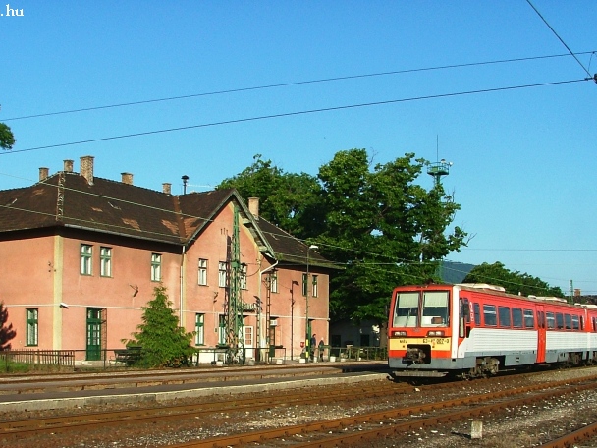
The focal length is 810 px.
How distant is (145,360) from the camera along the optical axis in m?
34.7

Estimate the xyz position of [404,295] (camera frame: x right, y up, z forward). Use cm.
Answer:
(329, -222, 2531)

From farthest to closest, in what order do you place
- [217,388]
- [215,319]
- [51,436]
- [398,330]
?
1. [215,319]
2. [398,330]
3. [217,388]
4. [51,436]

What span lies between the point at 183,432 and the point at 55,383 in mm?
11637

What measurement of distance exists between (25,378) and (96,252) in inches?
468

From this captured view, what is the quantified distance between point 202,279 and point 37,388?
23.4 meters

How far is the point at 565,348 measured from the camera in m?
34.7

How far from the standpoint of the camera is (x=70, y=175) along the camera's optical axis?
4108cm

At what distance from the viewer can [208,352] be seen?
1565 inches

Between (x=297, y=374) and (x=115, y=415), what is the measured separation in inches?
585

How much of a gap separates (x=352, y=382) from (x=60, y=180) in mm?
21105

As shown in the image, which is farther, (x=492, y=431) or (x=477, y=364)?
(x=477, y=364)

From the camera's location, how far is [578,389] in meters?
23.0

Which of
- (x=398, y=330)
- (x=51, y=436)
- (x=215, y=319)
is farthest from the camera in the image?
(x=215, y=319)

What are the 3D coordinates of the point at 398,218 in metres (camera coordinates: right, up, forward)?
(6.65, 0.36, 54.19)

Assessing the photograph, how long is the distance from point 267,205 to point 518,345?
37.7 m

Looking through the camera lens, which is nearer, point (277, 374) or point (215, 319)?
point (277, 374)

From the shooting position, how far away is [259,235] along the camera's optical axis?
4768cm

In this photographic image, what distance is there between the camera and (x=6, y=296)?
37.5 meters

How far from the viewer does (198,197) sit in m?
46.9

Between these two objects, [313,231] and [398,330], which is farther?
[313,231]

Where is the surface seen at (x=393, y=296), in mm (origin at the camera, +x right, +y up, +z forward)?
(2983, -2272, 25566)

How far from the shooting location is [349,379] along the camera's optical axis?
24.6m
